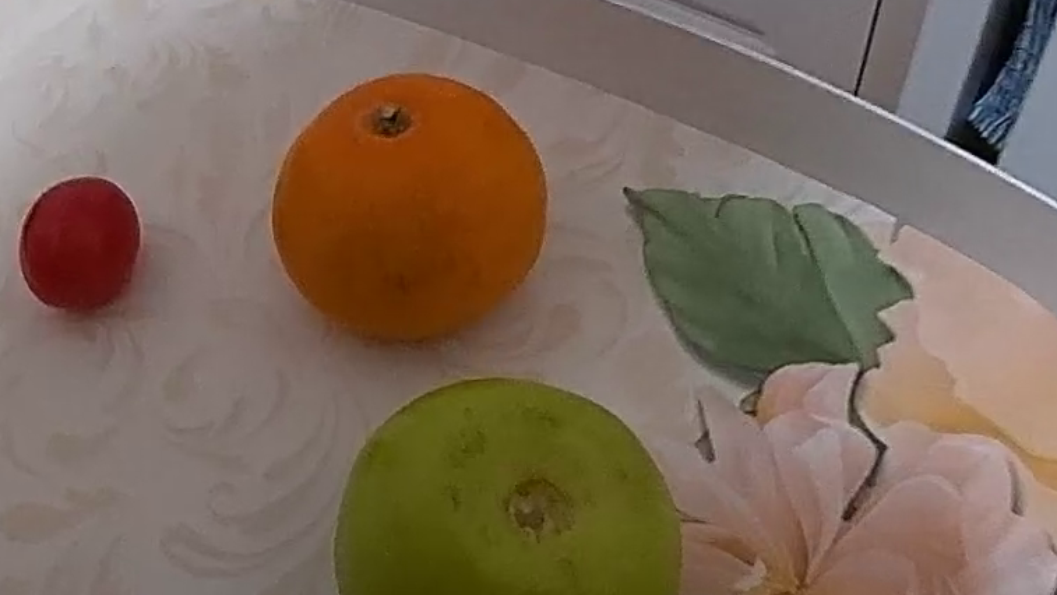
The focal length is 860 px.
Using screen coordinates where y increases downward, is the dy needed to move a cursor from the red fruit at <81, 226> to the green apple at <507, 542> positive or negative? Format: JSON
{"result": "positive"}
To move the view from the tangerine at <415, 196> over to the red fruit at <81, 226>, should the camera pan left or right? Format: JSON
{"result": "left"}
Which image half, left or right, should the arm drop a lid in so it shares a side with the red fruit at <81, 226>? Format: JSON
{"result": "left"}
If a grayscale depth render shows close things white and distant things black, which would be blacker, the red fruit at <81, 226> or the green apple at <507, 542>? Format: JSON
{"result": "the red fruit"}
